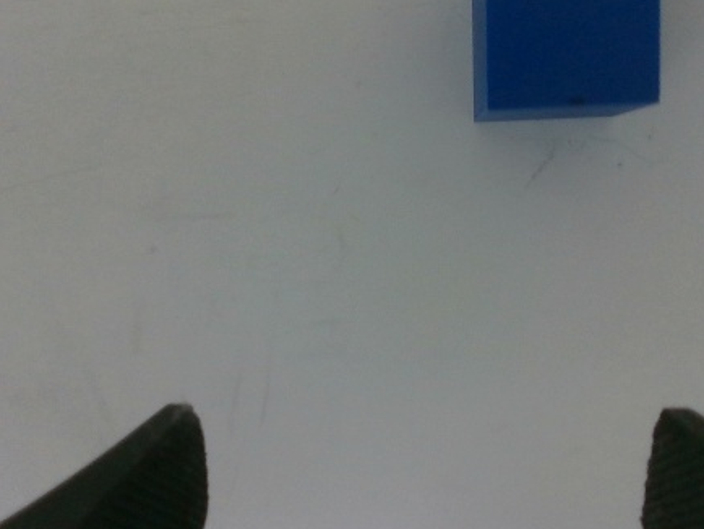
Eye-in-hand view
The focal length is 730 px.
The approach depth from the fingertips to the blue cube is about 120 millimeters.
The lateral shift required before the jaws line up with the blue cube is 45 millimeters to the right.
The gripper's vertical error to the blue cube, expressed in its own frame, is 65 millimeters up.
